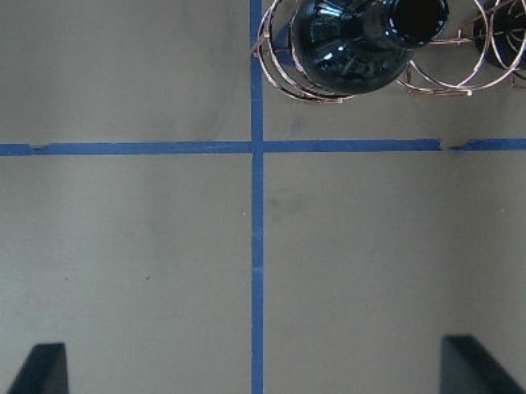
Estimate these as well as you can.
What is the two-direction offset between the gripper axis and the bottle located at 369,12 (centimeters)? Right by 6.5 centimeters / up by 10.1 centimeters
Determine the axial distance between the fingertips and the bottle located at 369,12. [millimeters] Approximately 136 millimeters
